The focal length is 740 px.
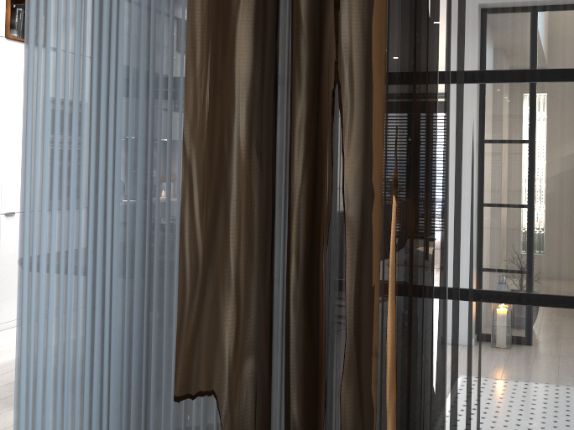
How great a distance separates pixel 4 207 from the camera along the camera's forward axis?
20.4 ft

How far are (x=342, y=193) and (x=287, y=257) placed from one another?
177 millimetres

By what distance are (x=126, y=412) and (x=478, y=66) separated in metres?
1.15

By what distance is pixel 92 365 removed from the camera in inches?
72.2

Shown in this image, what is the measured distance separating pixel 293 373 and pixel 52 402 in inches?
25.8

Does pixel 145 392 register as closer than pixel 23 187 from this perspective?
Yes

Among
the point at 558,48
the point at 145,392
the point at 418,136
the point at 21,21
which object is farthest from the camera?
the point at 21,21

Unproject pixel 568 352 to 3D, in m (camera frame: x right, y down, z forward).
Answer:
(0.63, 0.31, 1.67)

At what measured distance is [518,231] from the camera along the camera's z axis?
170cm

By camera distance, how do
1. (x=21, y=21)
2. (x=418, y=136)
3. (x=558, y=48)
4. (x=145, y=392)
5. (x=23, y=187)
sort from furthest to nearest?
(x=21, y=21)
(x=23, y=187)
(x=145, y=392)
(x=558, y=48)
(x=418, y=136)

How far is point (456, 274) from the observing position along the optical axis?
1504mm

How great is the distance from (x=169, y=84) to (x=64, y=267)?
0.52 m

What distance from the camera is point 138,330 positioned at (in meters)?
1.76

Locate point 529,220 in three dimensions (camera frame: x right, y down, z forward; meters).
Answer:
(0.56, 0.01, 1.69)

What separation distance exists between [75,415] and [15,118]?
16.2 ft

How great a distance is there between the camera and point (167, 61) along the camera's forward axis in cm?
171

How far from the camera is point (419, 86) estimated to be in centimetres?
149

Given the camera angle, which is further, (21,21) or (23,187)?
(21,21)

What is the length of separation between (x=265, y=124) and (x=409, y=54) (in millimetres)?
332

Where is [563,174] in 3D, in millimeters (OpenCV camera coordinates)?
(626, -90, 1654)

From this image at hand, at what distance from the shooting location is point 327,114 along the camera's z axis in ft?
4.89

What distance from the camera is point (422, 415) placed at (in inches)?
59.7
